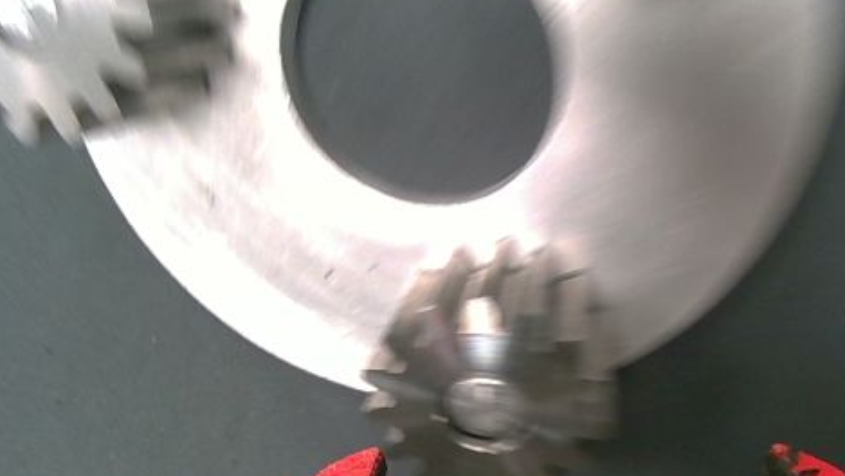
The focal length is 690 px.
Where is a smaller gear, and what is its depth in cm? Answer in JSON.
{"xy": [492, 377], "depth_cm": 11.1}
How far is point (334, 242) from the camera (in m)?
0.135
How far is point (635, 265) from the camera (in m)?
0.130
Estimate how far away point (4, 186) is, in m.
0.144
